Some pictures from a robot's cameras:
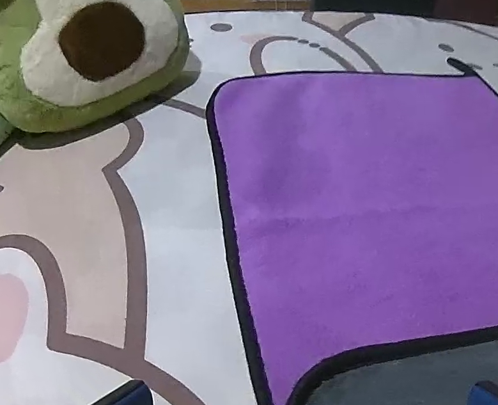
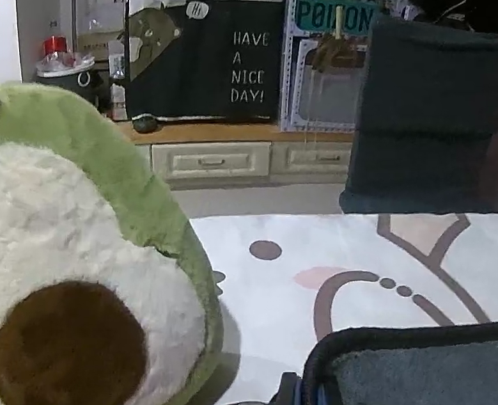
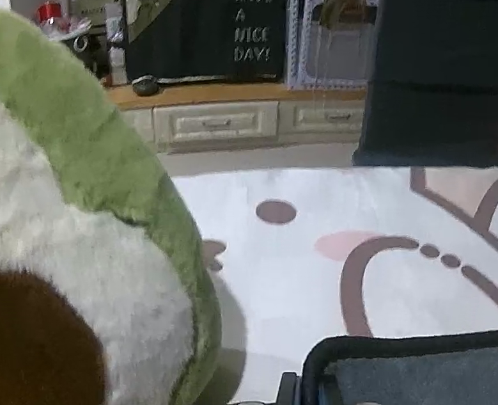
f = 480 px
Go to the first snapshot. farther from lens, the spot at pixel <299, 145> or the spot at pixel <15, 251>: The spot at pixel <299, 145>.
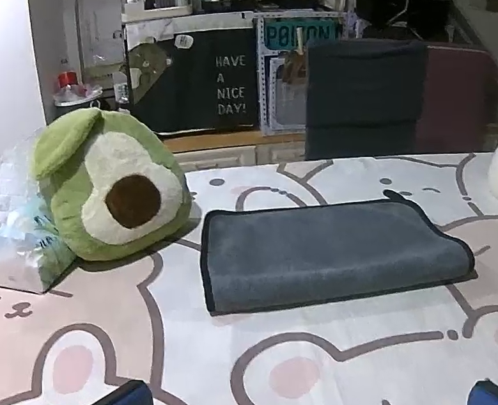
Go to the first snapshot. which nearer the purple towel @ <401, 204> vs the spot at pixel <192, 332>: The spot at pixel <192, 332>.
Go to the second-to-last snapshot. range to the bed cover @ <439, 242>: 26.8 cm.
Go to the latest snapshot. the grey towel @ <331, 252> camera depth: 54.4 cm.
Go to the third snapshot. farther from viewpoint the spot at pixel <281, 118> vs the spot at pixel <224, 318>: The spot at pixel <281, 118>.
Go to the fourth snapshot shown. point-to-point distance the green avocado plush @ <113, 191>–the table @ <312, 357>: 29.8 cm.
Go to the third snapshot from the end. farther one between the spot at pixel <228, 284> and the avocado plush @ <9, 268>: The spot at pixel <228, 284>.
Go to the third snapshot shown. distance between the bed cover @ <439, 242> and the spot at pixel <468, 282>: 3.5 cm.
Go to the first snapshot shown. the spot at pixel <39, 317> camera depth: 24.4 cm.
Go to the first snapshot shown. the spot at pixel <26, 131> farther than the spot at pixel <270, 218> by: 5.0 cm.
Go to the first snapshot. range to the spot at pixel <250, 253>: 26.9 cm.
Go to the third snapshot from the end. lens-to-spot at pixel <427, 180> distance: 111.2 cm.
